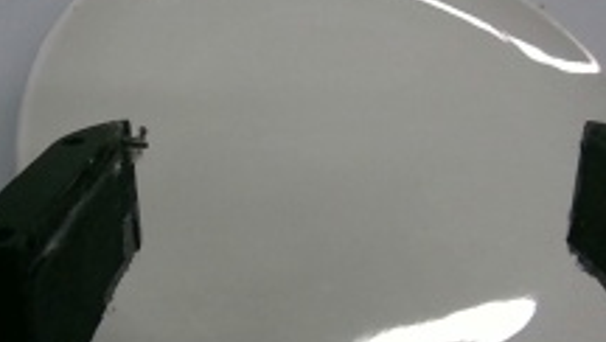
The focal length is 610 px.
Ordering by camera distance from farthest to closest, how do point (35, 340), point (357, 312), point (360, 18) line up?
point (360, 18)
point (357, 312)
point (35, 340)

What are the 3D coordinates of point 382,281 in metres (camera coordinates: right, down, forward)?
(0.022, 0.030, 0.170)

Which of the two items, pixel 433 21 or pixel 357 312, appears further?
pixel 433 21

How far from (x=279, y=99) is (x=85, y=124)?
0.197 feet

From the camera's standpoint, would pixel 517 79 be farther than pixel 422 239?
Yes

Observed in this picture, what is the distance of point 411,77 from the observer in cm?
21.8

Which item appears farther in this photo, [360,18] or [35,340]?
[360,18]

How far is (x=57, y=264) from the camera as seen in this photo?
2.84 inches

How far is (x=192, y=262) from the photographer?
0.525ft

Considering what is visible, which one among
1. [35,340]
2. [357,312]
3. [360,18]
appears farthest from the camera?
[360,18]

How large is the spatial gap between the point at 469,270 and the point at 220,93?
0.304 ft

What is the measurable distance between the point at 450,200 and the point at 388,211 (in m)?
0.022

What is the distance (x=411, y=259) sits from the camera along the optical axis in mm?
176

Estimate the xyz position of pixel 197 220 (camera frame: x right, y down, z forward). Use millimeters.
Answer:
(-28, 13, 166)

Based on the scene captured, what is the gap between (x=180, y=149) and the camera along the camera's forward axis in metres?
0.177

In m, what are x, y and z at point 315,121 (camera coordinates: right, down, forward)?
(0.004, -0.016, 0.195)

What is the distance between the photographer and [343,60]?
0.703 ft

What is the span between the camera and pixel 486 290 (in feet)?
0.578

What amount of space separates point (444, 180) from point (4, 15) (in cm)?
15.0

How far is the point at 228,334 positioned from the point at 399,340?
0.044 metres

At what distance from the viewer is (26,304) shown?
67mm

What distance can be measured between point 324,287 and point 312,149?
4.4 centimetres

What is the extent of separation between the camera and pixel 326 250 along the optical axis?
171mm
